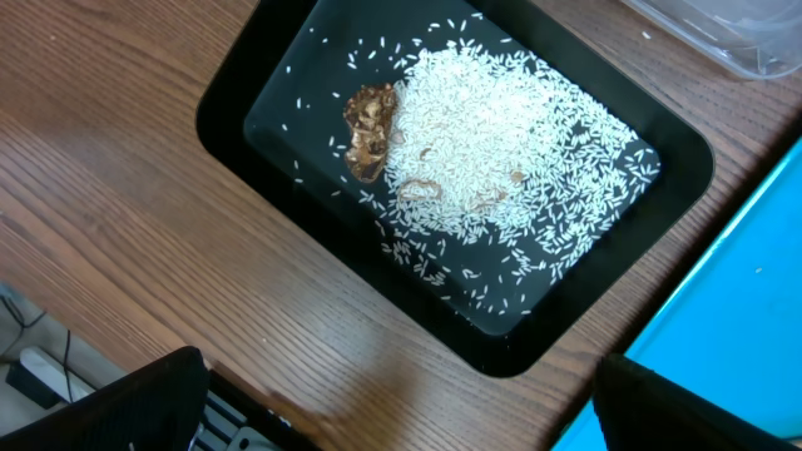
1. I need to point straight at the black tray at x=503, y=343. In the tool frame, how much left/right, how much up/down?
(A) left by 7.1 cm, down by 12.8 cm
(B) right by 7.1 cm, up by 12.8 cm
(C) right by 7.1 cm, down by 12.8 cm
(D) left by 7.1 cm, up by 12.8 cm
C
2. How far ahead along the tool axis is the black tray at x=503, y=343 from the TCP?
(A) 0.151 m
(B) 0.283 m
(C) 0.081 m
A
